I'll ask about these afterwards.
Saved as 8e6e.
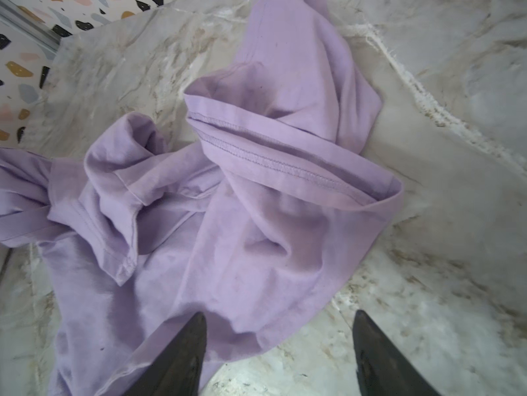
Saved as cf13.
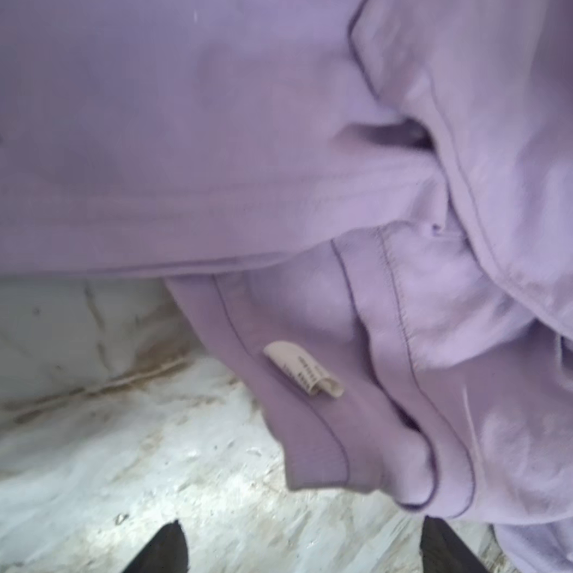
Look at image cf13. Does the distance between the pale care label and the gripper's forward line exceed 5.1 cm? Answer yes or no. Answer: no
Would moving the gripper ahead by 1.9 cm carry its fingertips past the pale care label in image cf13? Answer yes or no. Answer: no
